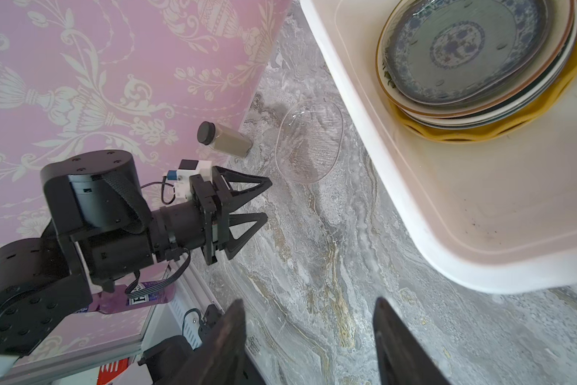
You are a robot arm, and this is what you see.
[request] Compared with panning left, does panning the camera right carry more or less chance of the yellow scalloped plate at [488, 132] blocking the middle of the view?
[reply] More.
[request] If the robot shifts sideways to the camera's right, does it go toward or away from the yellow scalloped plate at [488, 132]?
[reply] Toward.
